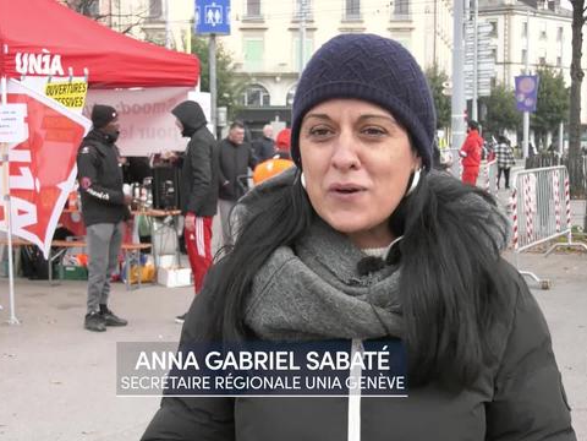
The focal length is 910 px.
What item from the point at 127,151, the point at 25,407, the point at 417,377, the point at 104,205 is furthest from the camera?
the point at 127,151

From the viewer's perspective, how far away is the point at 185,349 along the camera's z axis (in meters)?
1.82

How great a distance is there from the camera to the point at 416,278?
1611 mm

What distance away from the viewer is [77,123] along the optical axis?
28.3 feet

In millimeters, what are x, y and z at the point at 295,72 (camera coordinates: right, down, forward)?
(138, -11316, 69857)

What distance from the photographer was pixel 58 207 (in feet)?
28.5

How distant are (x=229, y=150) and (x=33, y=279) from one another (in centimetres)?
303

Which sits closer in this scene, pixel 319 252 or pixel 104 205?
pixel 319 252

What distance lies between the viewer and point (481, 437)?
1598mm

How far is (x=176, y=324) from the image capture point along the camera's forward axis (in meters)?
8.64

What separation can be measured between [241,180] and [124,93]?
6.47ft

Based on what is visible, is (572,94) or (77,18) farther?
(572,94)

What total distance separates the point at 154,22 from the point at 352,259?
68454mm

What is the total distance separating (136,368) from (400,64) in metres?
1.42

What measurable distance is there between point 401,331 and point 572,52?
20.2 m

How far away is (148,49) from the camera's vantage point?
10279 mm

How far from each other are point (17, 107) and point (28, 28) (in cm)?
123

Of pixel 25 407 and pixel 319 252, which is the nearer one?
pixel 319 252

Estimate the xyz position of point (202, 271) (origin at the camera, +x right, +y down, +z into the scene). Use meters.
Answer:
(-0.88, 0.49, 8.80)

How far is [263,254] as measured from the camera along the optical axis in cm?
173

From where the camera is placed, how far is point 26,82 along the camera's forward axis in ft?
30.0

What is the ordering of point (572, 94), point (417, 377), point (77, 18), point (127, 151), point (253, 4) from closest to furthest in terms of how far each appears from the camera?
point (417, 377), point (77, 18), point (127, 151), point (572, 94), point (253, 4)

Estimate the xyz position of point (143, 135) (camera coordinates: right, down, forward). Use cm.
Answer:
(-201, -114, 1216)
